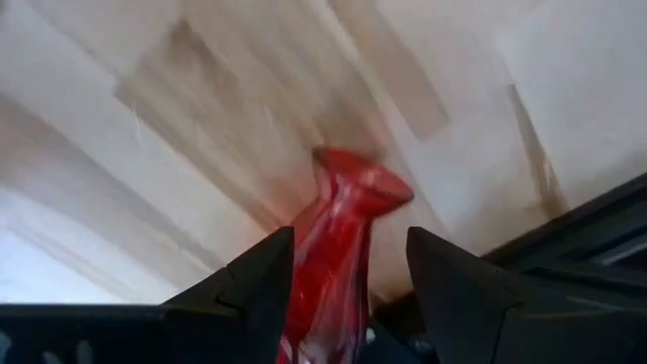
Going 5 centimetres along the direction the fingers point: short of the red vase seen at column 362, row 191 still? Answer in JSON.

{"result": false}

